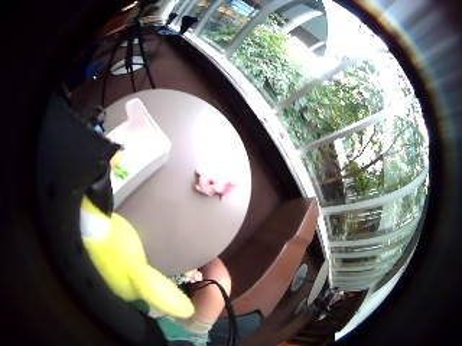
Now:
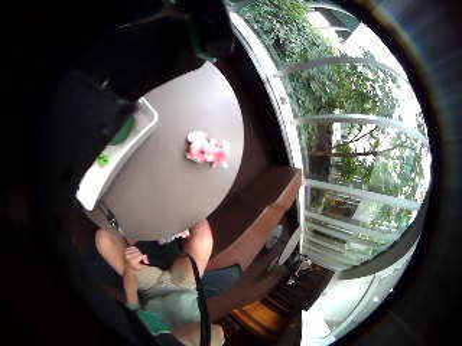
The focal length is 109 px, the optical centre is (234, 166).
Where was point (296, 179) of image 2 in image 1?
[312, 207]
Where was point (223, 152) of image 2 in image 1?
[231, 182]
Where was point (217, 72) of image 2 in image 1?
[220, 115]
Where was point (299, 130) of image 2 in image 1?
[304, 161]
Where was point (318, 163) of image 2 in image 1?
[331, 190]
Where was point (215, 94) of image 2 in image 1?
[220, 133]
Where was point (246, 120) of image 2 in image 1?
[251, 160]
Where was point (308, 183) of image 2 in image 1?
[325, 212]
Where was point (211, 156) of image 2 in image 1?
[220, 186]
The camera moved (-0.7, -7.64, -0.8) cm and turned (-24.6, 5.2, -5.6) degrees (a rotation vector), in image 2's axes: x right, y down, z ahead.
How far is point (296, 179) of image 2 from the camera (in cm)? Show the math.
Same point in image 1: (312, 207)
Lens distortion: too large to triangulate
Estimated depth: about 110.9 cm
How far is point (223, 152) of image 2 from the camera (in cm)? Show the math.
Same point in image 1: (231, 182)
Lens distortion: small
Corrected for the turn = (231, 182) rotated by (24.6, -5.2, 5.6) degrees = (221, 133)
Parallax in y = 133 - 152 = -19 px
Pixels from centre = 133 - 166 = -33 px
Depth = (focal length * move down - pixels from centre * move ahead) / parallax = (109 * (-7.64) - (-33) * (-0.8)) / (-19) = (-832.76 - 26.4) / (-19) = -859.16 / (-19) = 45.2 cm
